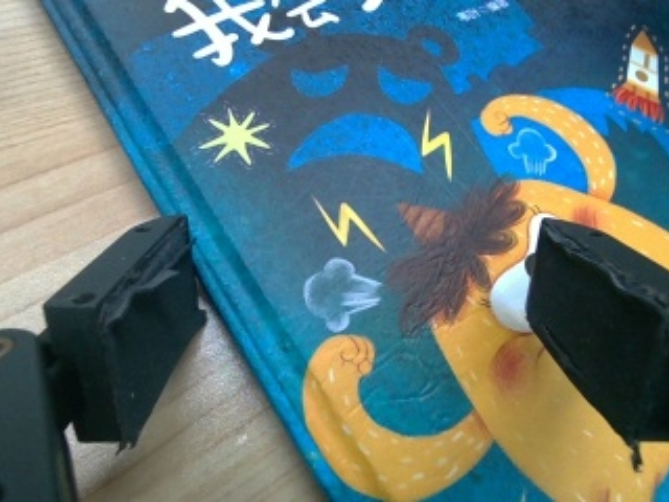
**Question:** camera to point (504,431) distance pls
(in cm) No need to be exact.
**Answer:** 9 centimeters

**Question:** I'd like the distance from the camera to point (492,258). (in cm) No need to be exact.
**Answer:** 10 centimeters

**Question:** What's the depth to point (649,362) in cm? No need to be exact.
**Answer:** 6 centimeters

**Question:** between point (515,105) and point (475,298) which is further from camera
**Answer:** point (515,105)

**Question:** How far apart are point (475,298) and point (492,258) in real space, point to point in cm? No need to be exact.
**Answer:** 1 centimeter

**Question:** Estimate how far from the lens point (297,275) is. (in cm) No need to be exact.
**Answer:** 10 centimeters

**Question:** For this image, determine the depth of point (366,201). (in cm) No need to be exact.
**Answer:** 11 centimeters

